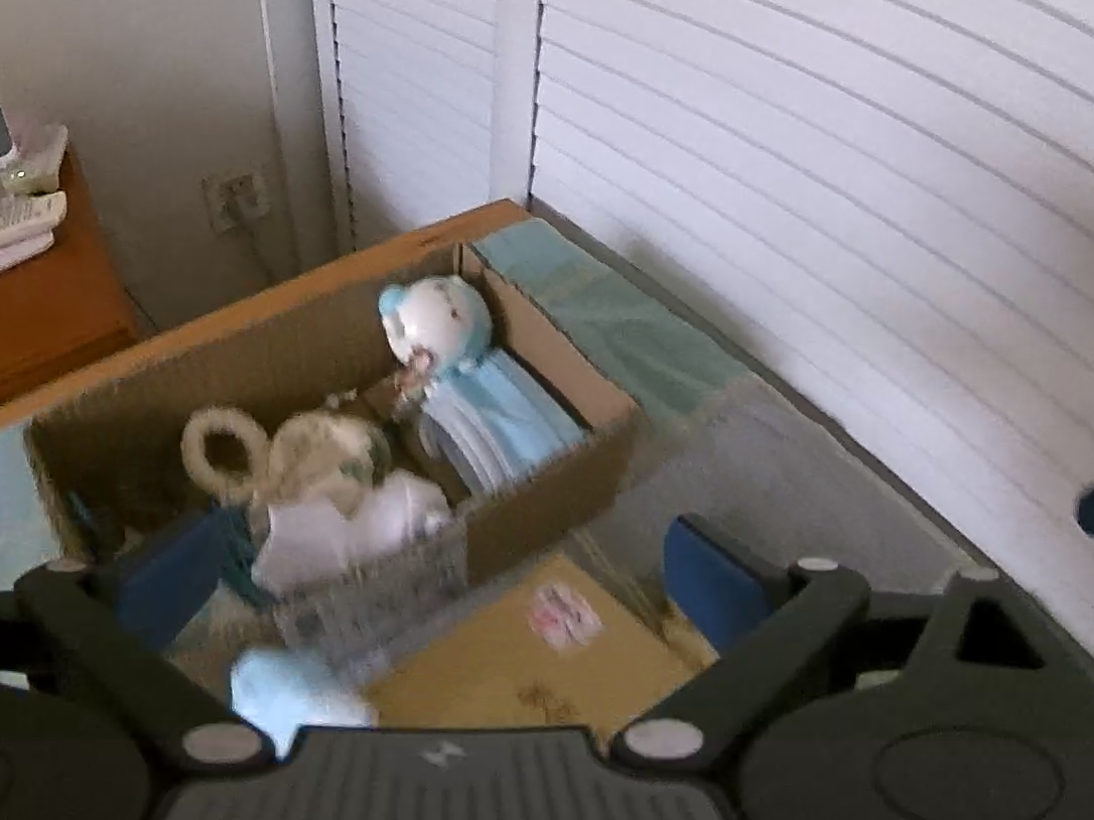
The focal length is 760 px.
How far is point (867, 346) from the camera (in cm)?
34.4
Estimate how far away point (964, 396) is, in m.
0.30
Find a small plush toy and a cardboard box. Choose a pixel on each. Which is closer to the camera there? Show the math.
Small plush toy: pixel (437, 319), depth ≈ 33.7 cm
Cardboard box: pixel (549, 656), depth ≈ 22.4 cm
Compare the depths: 22.4 < 33.7
Closer to the camera: cardboard box
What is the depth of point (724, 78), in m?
0.36
